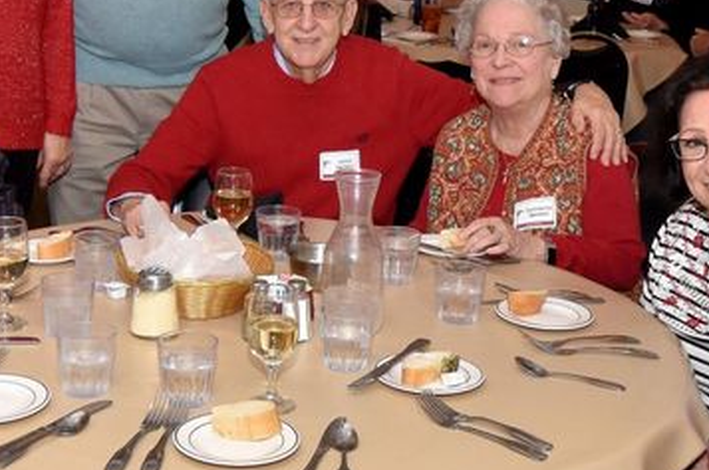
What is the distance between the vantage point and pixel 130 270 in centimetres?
248

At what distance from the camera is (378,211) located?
11.2 feet

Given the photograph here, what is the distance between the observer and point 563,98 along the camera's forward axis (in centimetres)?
311

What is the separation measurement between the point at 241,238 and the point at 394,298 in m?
0.33

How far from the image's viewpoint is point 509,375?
220 cm

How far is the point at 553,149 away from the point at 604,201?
0.53 feet

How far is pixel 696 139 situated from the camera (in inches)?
96.5

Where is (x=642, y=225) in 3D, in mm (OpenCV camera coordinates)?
(696, -26, 3295)

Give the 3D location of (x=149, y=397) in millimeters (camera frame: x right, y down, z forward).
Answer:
(-310, 246, 2039)

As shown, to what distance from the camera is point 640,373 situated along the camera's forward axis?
2234mm

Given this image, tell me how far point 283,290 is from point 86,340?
0.37 metres

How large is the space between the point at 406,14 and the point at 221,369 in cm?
552

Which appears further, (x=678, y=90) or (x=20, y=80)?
(x=20, y=80)

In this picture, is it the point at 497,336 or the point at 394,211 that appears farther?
the point at 394,211

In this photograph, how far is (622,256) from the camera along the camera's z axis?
9.54 ft

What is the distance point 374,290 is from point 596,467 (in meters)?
0.52

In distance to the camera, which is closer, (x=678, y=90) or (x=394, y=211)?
(x=678, y=90)

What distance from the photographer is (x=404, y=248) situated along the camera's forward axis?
2.66 m

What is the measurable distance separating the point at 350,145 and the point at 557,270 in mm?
770

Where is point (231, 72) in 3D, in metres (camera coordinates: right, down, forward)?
(-0.31, -0.41, 3.34)

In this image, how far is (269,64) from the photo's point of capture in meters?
3.34
